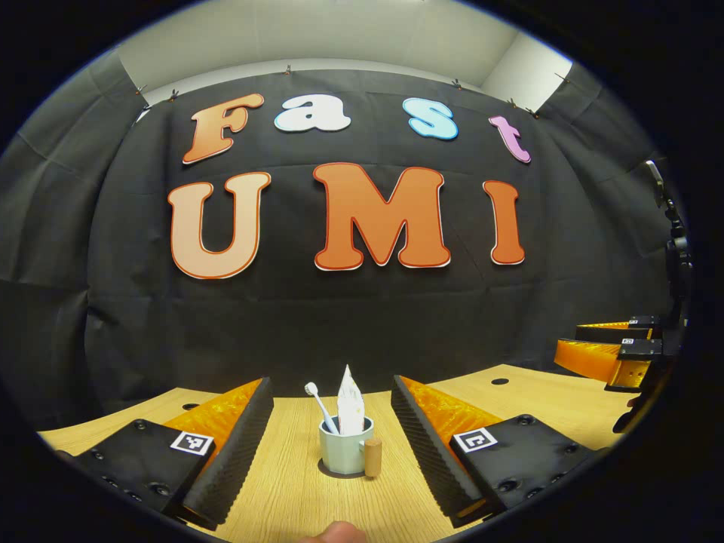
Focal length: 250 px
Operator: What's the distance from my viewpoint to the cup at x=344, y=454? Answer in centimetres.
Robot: 25.0 cm
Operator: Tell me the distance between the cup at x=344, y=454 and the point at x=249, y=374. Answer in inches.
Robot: 15.1 in
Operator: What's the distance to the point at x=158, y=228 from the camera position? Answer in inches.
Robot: 19.1 in
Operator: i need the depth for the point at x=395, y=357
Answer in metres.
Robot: 0.609 m
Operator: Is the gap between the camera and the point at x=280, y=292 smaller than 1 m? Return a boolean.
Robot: true
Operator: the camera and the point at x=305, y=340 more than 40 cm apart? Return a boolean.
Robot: true
